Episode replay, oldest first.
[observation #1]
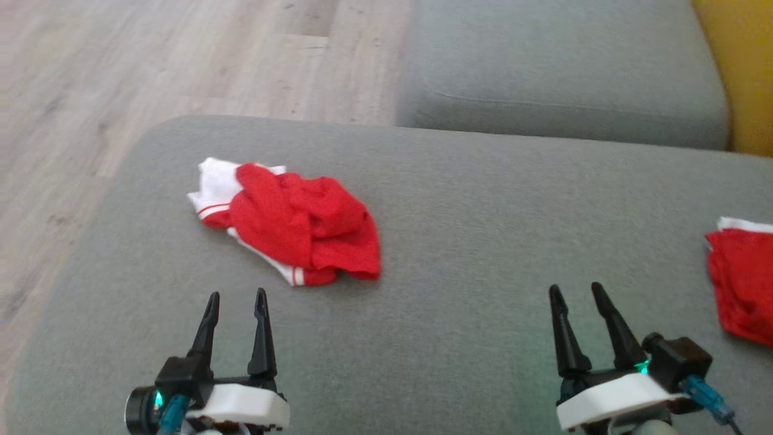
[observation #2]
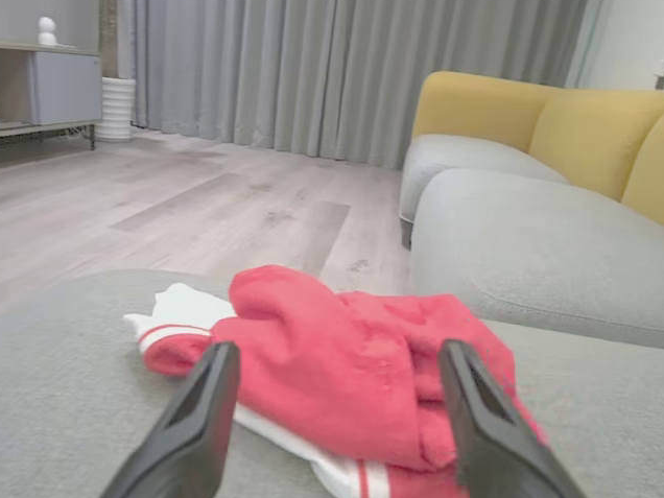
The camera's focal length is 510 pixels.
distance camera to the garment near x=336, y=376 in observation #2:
0.24 m
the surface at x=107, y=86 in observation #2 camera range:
2.94 m
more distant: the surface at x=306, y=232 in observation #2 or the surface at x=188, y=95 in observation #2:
The surface at x=188, y=95 in observation #2
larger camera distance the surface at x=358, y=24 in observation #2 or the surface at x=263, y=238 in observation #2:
The surface at x=358, y=24 in observation #2
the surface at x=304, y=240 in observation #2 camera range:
1.82 m
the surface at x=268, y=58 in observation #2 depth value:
3.59 m
